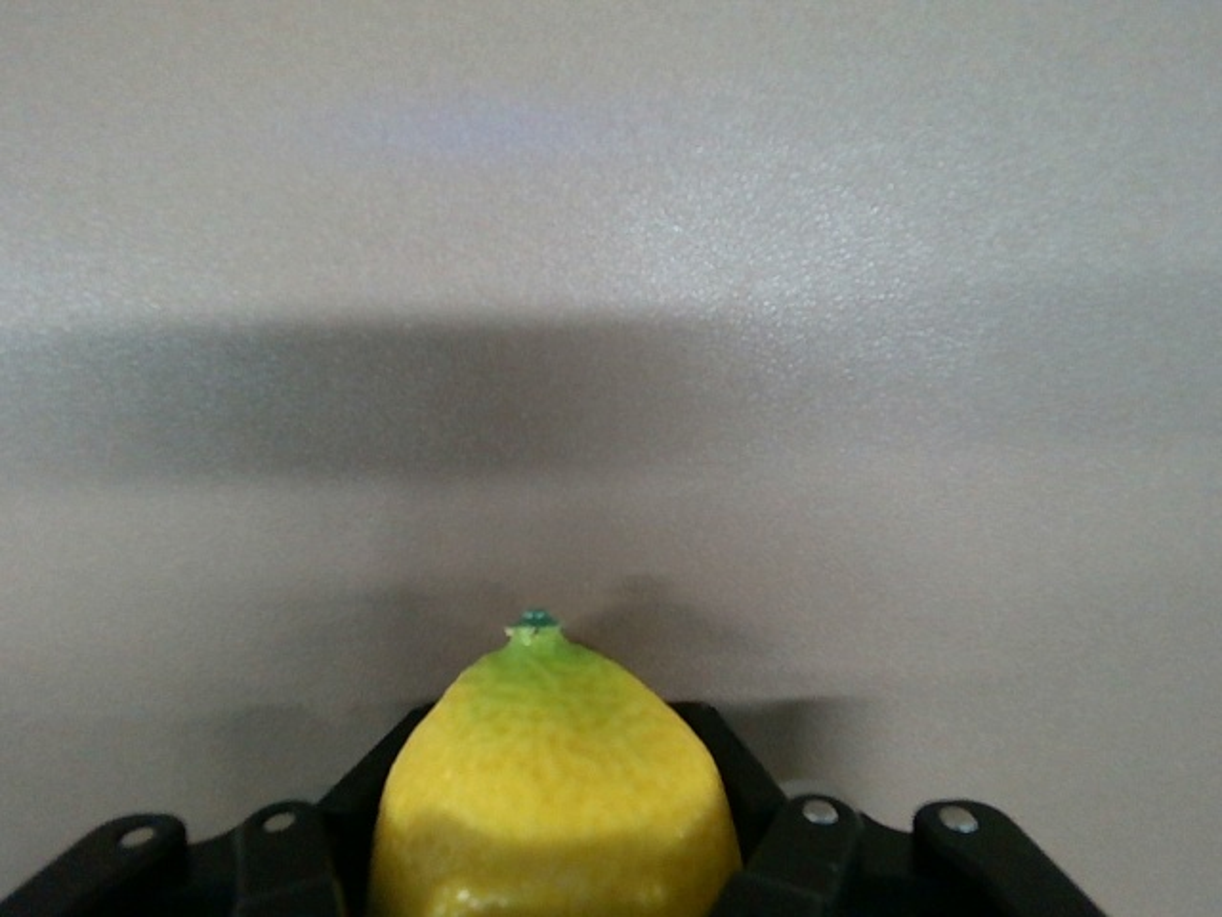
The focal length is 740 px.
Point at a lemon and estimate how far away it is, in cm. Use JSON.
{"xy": [548, 791], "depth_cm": 10.3}
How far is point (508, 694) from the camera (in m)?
0.12
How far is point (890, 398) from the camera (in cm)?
13.6
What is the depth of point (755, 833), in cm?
10.8
